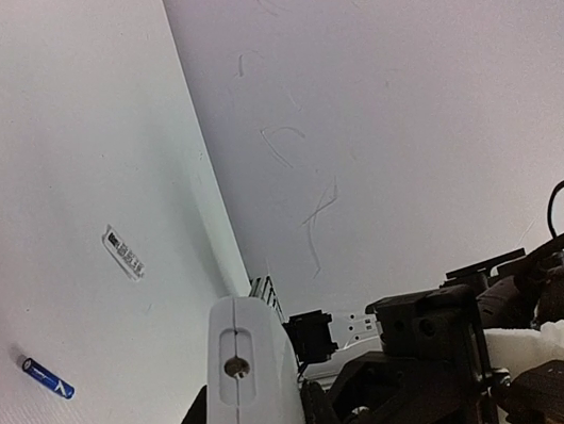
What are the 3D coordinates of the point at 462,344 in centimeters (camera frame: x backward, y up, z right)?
(-13.2, -5.5, 7.6)

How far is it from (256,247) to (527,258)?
1.943 feet

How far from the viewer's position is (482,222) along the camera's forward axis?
721 millimetres

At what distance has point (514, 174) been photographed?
69.0 cm

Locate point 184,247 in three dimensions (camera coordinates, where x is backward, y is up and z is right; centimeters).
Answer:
(-47.7, -4.8, -13.1)

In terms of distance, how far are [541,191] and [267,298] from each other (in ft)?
2.225

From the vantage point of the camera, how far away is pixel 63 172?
268 millimetres

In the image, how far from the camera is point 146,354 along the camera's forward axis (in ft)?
1.035

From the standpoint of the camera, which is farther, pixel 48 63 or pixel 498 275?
pixel 48 63

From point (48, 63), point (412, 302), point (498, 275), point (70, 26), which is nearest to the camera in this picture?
point (412, 302)

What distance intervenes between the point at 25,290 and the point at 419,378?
0.237 metres

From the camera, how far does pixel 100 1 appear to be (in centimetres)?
38.3

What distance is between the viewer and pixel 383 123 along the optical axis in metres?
0.695

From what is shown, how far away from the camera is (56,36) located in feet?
0.935

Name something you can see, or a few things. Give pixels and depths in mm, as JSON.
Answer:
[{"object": "white remote control", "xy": [245, 380], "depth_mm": 68}]

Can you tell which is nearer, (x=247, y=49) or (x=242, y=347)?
(x=242, y=347)

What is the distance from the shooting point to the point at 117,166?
35.9 centimetres

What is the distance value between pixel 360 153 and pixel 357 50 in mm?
209
